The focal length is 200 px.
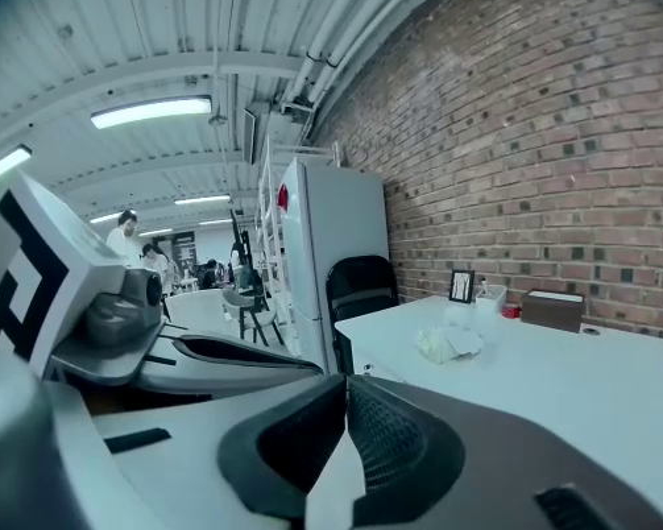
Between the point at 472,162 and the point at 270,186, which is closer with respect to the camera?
the point at 472,162

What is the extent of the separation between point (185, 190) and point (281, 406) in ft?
17.874

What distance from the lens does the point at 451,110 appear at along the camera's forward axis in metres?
0.730

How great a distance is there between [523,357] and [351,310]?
80.5 cm

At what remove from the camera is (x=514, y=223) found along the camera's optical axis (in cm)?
57.4

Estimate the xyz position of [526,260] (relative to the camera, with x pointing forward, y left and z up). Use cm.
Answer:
(54.3, -72.1, 3.2)

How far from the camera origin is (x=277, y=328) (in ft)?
7.501

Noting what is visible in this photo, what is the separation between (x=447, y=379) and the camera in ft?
1.108

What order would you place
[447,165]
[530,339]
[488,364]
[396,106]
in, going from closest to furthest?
[488,364] → [530,339] → [447,165] → [396,106]

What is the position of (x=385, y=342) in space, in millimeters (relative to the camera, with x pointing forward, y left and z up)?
(560, -162, -234)

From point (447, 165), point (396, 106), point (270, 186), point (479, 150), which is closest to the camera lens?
point (479, 150)

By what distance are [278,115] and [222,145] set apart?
136.6 cm

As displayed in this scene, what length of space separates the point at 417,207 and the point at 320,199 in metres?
0.532

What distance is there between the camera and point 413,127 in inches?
38.00

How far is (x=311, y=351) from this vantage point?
1.151 m

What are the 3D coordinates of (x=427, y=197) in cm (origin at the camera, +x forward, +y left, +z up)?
(96.2, -50.2, 36.9)

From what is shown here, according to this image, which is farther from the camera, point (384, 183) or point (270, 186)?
point (270, 186)

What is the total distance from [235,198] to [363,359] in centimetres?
448.8

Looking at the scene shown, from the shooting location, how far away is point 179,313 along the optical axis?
4.485 ft

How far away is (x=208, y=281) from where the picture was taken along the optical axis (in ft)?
12.359

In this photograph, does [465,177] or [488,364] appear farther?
[465,177]

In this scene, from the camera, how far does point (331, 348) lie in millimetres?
1033

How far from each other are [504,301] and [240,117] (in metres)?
3.230
